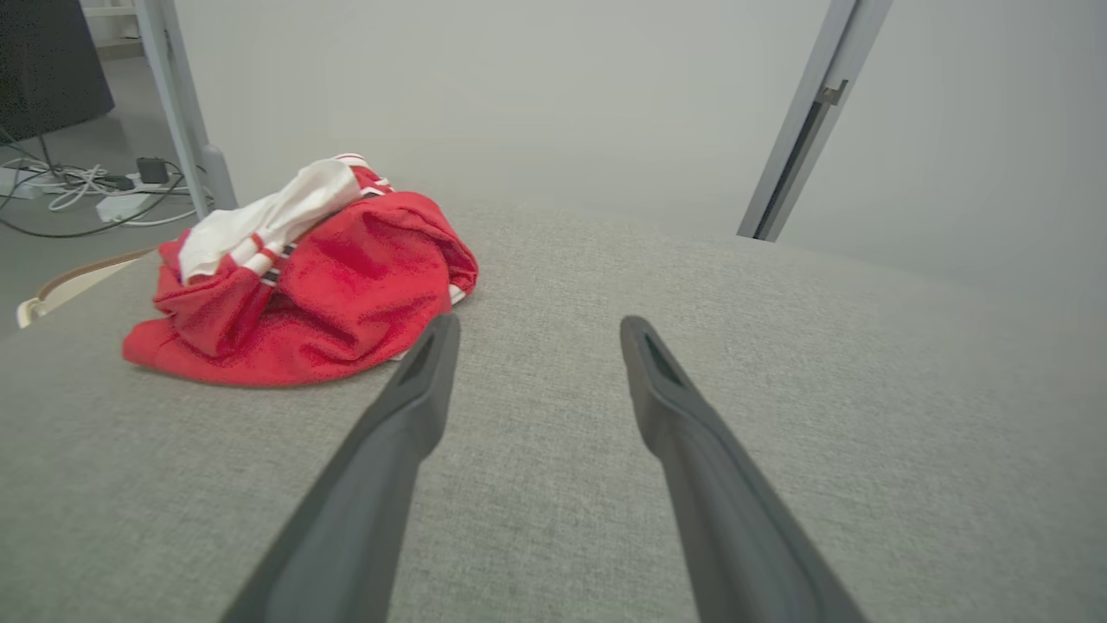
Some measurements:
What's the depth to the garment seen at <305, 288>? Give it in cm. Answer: 20 cm
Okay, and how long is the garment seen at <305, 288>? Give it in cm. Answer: 16 cm
